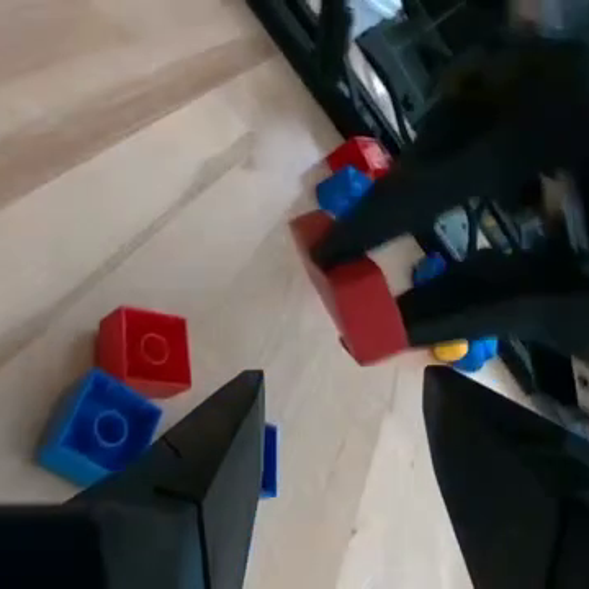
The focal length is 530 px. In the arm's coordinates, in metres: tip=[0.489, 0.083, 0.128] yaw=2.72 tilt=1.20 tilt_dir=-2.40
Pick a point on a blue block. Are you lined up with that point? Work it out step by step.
Blue block: at (103, 424)
Spot straight below the gripper: (48, 514)
Offset right in the image ≈ 0.004 m
Offset up in the image ≈ 0.028 m
Image right, in the arm's axes = (cos(yaw), sin(yaw)) = (cos(2.72), sin(2.72)) = (-0.912, 0.409)
Image up, in the arm's axes = (-sin(yaw), cos(yaw)) = (-0.409, -0.912)
Move = offset right · image right + offset up · image up = 0.004 · (-0.912, 0.409) + 0.028 · (-0.409, -0.912) = (-0.015, -0.024) m
Target = tip + move = (0.489, 0.083) + (-0.015, -0.024) = (0.474, 0.059) m
Distance to move = √((-0.015)² + (-0.024)²) = 0.028 m
Lined up (within 0.02 m)? 0.028 ≥ 0.02, so no
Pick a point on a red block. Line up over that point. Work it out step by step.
Red block: at (143, 336)
Spot straight below the gripper: (48, 514)
Offset right in the image ≈ 0.010 m
Offset up in the image ≈ 0.067 m
Image right, in the arm's axes = (cos(yaw), sin(yaw)) = (cos(2.72), sin(2.72)) = (-0.912, 0.409)
Image up, in the arm's axes = (-sin(yaw), cos(yaw)) = (-0.409, -0.912)
Move = offset right · image right + offset up · image up = 0.010 · (-0.912, 0.409) + 0.067 · (-0.409, -0.912) = (-0.037, -0.057) m
Target = tip + move = (0.489, 0.083) + (-0.037, -0.057) = (0.452, 0.026) m
Distance to move = √((-0.037)² + (-0.057)²) = 0.068 m
Lined up before the move (within 0.02 m)? 0.068 ≥ 0.02, so no
